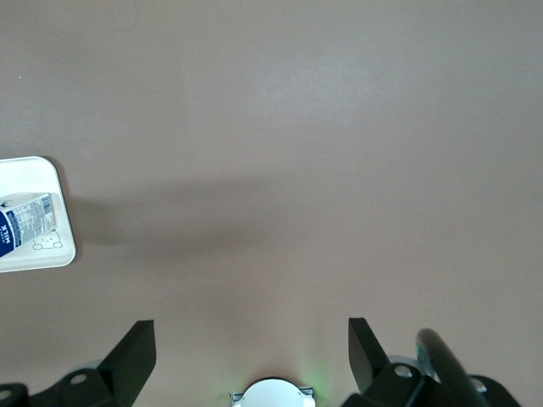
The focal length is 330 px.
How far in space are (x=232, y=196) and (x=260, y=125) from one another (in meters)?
0.144

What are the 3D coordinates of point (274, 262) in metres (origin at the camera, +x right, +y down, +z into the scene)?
(0.002, 0.116, 0.662)

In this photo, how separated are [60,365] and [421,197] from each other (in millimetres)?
843

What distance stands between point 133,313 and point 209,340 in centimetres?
17.1

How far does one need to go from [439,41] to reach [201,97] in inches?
16.99

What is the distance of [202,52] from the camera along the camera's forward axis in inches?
22.51

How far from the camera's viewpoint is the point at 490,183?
628mm

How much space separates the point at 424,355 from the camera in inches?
4.64

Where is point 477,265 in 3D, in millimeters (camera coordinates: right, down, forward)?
(417, 125, 667)

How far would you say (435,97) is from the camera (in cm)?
59.1

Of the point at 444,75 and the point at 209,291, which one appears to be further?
the point at 209,291

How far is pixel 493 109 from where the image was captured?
0.596m

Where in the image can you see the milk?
[10, 233]

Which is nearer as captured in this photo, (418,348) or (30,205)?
(418,348)

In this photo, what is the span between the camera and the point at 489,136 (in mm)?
607

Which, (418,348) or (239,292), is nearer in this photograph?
(418,348)

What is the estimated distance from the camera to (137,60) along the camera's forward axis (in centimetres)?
57.4

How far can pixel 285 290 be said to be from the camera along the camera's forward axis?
676 millimetres
